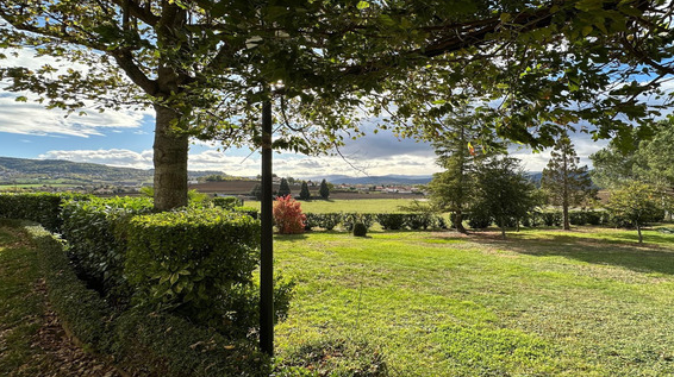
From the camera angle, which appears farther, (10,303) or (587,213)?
(587,213)

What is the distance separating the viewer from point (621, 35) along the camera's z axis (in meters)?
1.39

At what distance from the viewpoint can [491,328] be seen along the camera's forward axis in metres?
5.01

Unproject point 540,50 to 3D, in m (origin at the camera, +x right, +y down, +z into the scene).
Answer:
(1.27, -0.86, 1.77)

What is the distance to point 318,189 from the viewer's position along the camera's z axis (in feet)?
111

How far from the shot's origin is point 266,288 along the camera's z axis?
3.21 metres

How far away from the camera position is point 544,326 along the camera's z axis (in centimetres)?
508

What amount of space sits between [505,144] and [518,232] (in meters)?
20.7

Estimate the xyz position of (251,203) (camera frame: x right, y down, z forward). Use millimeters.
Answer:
(-7739, 1367, 30300)

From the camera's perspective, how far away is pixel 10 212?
14500 millimetres

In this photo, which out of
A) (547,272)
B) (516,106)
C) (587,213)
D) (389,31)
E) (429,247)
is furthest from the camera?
(587,213)

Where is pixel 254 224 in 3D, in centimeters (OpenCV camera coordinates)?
(-101, 44, 407)

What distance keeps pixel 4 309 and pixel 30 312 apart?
21.7 inches

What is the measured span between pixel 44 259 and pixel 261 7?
324 inches

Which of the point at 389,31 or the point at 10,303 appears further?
the point at 10,303

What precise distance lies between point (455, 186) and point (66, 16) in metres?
18.3

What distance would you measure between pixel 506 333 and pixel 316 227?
1873 centimetres

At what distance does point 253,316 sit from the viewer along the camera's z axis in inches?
162

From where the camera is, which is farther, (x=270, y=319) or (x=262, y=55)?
(x=270, y=319)

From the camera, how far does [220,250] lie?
3769mm

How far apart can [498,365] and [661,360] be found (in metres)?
2.36

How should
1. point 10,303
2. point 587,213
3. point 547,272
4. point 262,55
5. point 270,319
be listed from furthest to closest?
point 587,213
point 547,272
point 10,303
point 270,319
point 262,55

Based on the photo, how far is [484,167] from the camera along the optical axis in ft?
57.2
